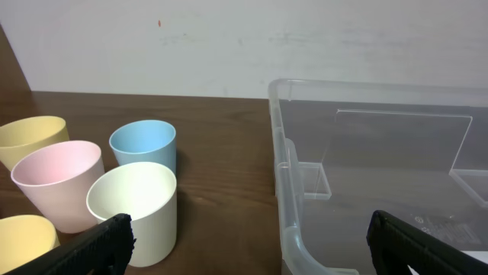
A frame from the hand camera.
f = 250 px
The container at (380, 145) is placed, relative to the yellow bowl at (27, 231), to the right in this shot.
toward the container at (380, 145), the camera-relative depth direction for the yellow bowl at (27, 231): farther
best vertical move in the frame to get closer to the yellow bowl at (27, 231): down
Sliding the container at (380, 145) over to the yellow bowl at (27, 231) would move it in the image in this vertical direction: down.
